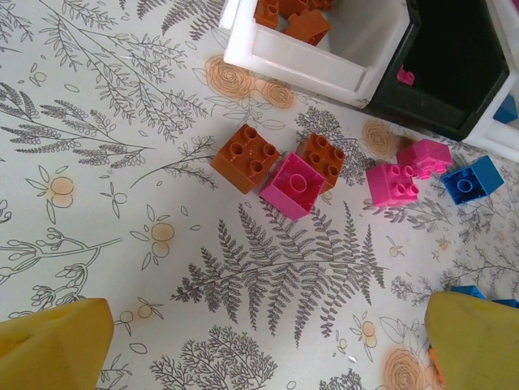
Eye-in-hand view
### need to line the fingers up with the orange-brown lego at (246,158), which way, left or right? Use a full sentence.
To center on the orange-brown lego at (246,158), the arm must translate left.

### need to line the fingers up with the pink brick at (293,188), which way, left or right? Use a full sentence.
To center on the pink brick at (293,188), the arm must translate right.

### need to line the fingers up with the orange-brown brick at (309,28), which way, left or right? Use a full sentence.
To center on the orange-brown brick at (309,28), the arm must translate right.

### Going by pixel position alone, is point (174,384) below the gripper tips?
Yes.

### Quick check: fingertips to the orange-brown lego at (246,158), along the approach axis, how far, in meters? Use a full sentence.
The remaining forward travel before the fingers are even with the orange-brown lego at (246,158) is 0.119 m.

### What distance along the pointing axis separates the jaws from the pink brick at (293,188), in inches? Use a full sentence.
Ignoring sideways offset, the pink brick at (293,188) is ahead of the fingertips along the approach axis by 4.5 in.

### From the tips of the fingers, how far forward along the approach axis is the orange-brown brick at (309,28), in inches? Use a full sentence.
Along the gripper's pointing direction, the orange-brown brick at (309,28) lies ahead of the fingertips by 8.2 in.

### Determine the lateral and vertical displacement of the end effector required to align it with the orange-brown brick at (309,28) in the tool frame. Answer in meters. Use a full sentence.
Aligning the claw with the orange-brown brick at (309,28) in gripper coordinates takes 0.034 m right and 0.082 m up.

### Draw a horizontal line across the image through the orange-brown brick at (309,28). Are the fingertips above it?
No.

